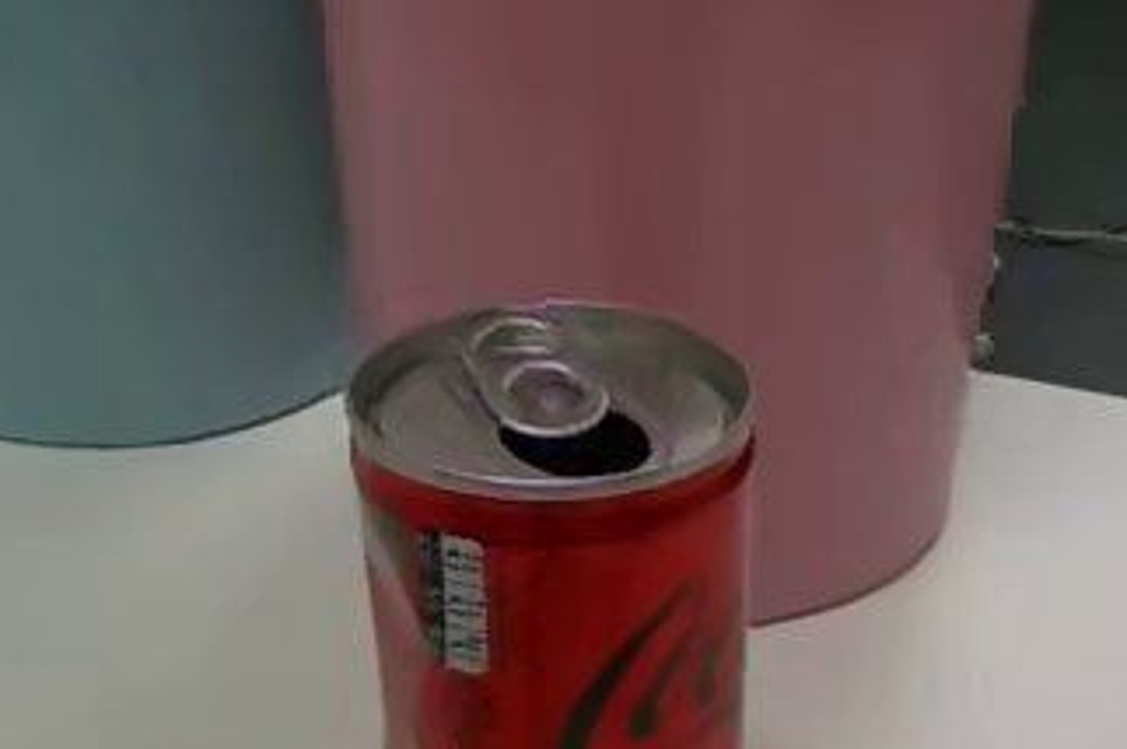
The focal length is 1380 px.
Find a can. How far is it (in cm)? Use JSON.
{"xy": [558, 554], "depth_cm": 15.7}
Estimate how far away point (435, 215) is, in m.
0.274
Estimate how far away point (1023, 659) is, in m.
0.288
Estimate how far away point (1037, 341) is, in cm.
247.3
